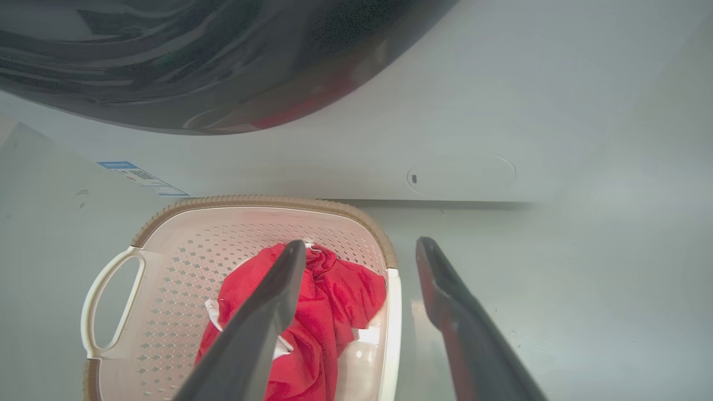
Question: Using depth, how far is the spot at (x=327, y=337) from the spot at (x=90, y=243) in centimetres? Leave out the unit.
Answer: 48.2

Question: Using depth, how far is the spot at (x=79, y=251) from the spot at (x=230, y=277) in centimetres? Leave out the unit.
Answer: 36.3

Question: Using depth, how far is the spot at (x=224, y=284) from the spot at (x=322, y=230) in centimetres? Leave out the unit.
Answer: 15.0

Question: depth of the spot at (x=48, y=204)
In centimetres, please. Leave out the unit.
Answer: 52.8

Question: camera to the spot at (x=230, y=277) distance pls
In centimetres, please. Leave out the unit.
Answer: 32.4

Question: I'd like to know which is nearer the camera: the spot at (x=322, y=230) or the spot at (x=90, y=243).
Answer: spot at (x=322, y=230)

